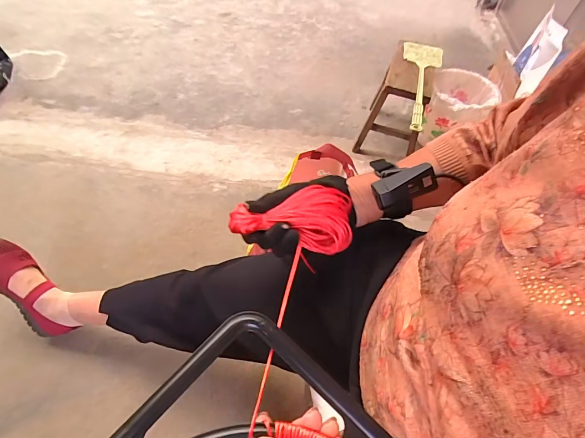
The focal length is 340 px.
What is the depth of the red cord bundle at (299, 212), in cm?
39.4
